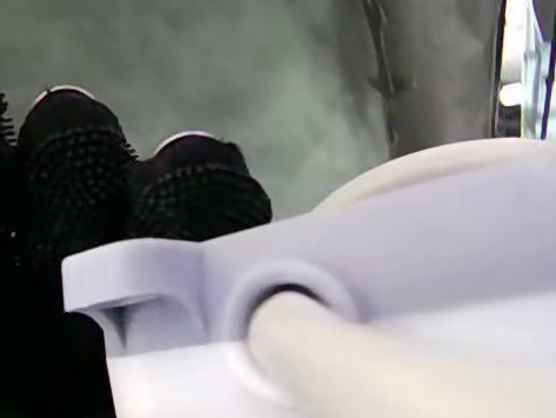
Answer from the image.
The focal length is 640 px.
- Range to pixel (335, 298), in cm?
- 6.5 cm
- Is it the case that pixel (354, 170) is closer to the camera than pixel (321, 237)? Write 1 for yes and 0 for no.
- 0
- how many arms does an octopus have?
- an octopus has eight arms.
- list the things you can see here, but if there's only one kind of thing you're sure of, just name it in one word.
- gripper
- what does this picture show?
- a close-up of a white and pale lavender plastic-looking object with a rounded hole in it, next to some black textured gripper fingers.
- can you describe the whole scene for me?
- a smooth white and pale lavender object fills the lower right, with a thick cream-coloured tube-like piece at a round opening in it. black, bumpy gripper fingers come in from the left. behind them is a blurry grey-green surface, with a bright area at the top right.
